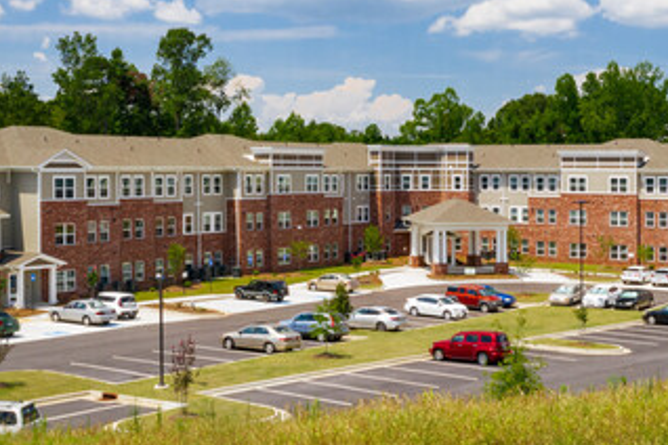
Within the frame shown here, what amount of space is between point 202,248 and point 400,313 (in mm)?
21330

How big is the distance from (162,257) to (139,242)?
223cm

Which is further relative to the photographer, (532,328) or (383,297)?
(383,297)

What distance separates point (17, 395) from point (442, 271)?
44266 mm

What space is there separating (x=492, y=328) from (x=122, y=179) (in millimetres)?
28474

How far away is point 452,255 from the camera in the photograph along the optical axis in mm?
78541

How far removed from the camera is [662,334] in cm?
4718

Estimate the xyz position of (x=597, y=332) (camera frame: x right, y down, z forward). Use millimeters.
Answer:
(13136, 5494, 47818)

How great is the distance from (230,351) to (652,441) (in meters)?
30.5

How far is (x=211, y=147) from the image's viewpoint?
2899 inches

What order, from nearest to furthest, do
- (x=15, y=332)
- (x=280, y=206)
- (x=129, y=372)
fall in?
(x=129, y=372)
(x=15, y=332)
(x=280, y=206)

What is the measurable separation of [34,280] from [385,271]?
2782 cm

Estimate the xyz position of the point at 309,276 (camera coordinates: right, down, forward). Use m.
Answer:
(-1.77, 3.99, 72.59)

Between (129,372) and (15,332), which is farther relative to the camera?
(15,332)

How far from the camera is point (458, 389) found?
3355cm

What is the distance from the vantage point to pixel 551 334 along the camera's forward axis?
1840 inches

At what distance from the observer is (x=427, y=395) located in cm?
1793

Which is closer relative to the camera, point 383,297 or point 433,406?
point 433,406

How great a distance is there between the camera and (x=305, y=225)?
251 ft

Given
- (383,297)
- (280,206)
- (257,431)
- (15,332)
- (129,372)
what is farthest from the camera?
(280,206)

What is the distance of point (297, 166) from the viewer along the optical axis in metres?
76.0

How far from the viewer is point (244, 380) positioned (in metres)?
36.3

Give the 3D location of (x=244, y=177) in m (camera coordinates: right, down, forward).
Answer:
(-6.55, -3.34, 71.82)
